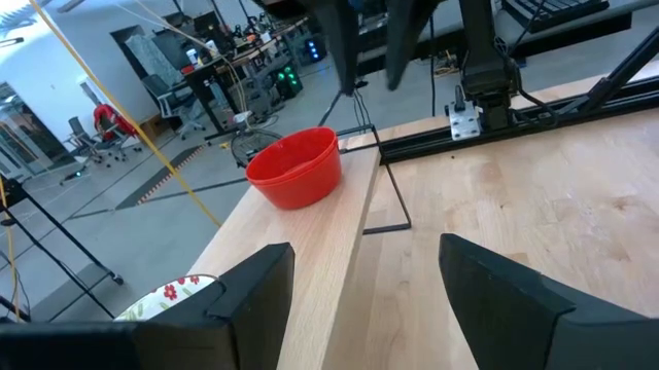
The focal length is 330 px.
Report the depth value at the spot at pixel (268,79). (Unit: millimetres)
4704mm

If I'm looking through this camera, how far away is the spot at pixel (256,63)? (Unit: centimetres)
465.3cm

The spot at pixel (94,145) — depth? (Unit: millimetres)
5241mm

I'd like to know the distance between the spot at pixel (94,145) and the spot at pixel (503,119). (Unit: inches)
244.4in

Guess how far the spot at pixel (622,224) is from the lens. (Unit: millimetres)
381mm

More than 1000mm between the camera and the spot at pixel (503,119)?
no

